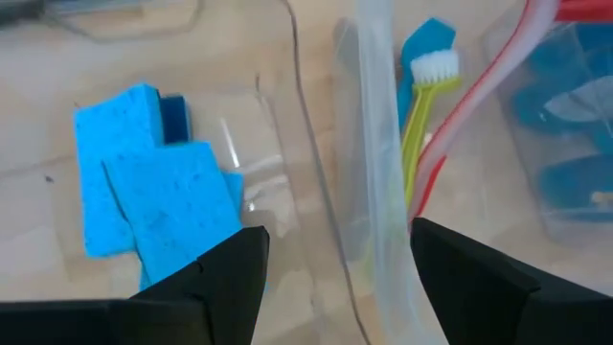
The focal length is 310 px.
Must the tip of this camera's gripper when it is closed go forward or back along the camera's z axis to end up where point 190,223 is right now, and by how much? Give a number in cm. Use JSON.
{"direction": "forward", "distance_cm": 5.7}

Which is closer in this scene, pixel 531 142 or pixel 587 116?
pixel 587 116

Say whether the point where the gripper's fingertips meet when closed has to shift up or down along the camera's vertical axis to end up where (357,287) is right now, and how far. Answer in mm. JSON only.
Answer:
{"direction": "down", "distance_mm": 74}

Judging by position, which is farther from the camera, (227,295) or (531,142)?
(531,142)

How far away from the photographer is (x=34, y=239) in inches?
8.84

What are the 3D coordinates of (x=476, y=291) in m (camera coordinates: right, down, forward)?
(0.039, 0.027, 0.071)

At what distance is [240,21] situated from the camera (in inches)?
10.94

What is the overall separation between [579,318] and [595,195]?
307mm

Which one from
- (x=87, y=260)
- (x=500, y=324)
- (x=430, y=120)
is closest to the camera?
(x=500, y=324)

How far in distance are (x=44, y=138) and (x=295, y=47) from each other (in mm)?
216

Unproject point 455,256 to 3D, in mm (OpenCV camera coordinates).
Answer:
(37, 21, 79)

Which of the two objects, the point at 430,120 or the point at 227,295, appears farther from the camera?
the point at 430,120

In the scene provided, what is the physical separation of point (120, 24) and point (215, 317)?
290 mm

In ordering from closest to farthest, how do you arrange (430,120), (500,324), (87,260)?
(500,324), (87,260), (430,120)

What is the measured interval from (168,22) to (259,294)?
266mm

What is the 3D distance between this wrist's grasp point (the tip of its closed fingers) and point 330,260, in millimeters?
155

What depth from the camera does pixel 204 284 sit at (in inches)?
2.52

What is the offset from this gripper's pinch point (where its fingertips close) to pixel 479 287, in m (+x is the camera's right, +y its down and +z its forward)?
(0.029, 0.006, -0.039)

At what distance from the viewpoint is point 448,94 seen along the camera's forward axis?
29.9 centimetres

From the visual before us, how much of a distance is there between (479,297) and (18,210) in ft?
0.974

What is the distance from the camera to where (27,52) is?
24.5cm

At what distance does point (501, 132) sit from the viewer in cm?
30.3

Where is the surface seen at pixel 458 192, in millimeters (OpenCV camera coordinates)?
(138, 15, 285)

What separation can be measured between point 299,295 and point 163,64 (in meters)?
0.223

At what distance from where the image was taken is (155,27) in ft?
0.868

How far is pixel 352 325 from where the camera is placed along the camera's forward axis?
25.0 centimetres

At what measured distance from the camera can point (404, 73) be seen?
272 millimetres
